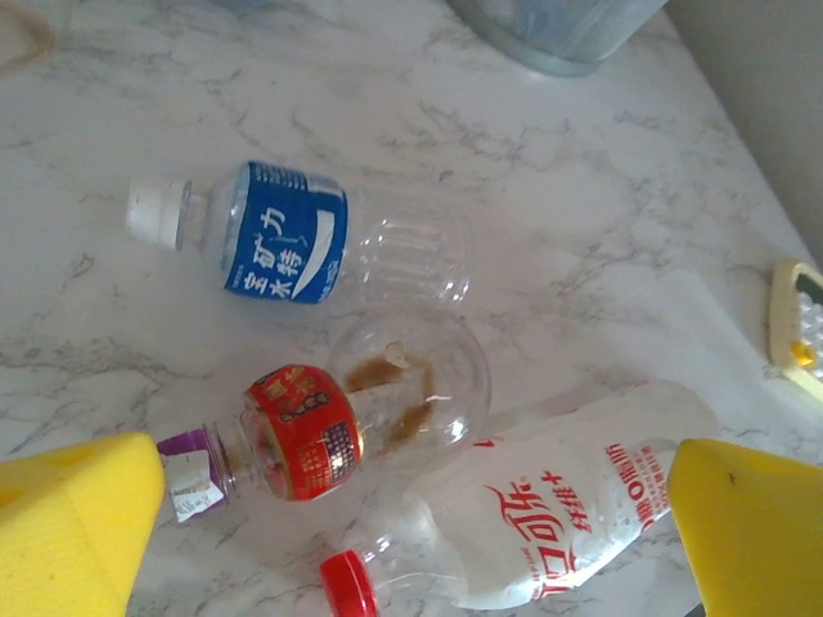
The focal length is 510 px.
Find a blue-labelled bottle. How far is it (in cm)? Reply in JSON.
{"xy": [280, 232], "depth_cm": 21.4}
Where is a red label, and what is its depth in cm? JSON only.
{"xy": [315, 436], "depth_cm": 19.4}
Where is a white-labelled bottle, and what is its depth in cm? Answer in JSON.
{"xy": [509, 526], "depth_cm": 23.0}
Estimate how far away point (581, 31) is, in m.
0.414
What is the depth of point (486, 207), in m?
0.355
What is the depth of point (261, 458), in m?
0.195
